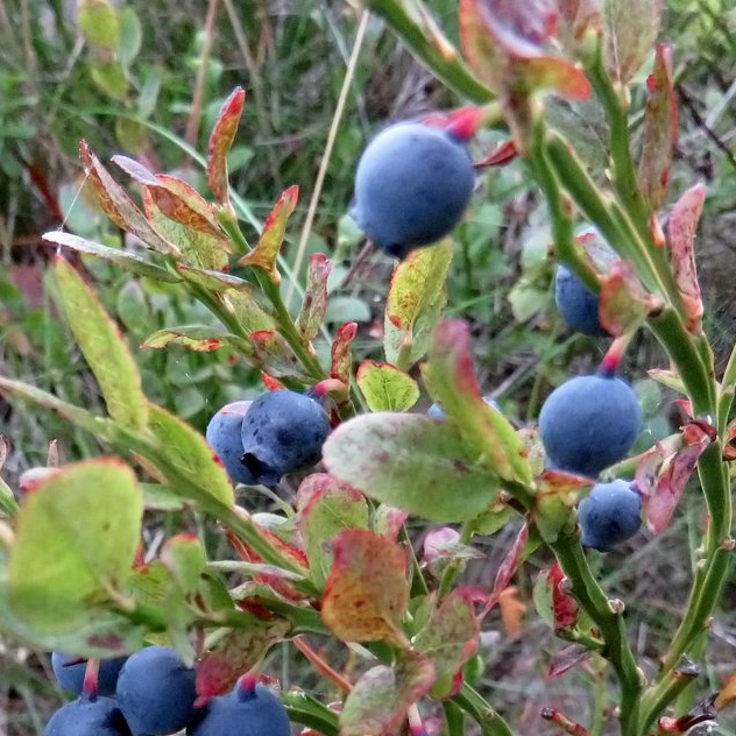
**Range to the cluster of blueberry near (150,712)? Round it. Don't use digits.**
four inches

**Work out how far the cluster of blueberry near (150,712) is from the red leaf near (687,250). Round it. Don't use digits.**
two inches

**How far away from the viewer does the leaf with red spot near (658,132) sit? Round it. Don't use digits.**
four inches

